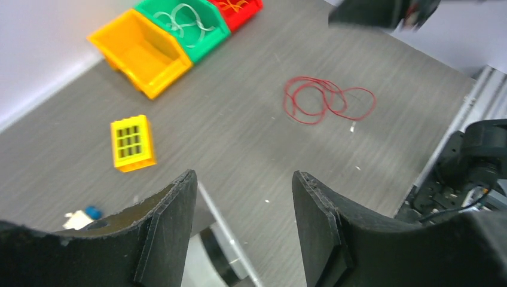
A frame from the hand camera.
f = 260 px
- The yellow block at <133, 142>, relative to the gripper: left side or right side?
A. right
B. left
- B.
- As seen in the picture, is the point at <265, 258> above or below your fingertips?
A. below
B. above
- A.
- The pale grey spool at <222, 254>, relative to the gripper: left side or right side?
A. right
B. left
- B.
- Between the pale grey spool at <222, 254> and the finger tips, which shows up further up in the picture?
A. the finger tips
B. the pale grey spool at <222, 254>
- A.
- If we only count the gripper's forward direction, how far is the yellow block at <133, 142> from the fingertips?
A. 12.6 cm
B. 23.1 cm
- B.
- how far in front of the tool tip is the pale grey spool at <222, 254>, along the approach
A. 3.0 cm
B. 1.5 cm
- B.
